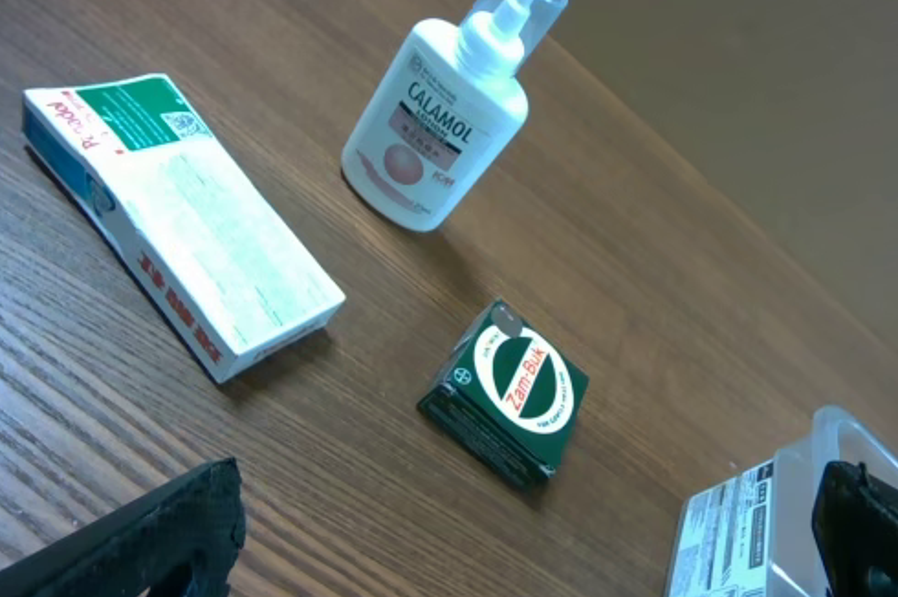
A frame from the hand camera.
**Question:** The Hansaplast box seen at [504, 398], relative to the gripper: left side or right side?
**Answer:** left

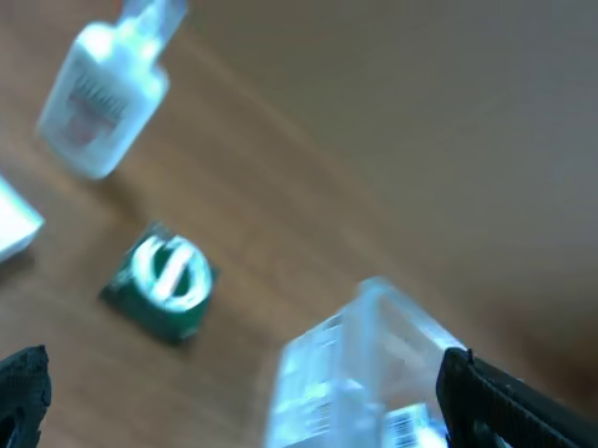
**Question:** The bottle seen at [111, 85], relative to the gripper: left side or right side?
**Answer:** left

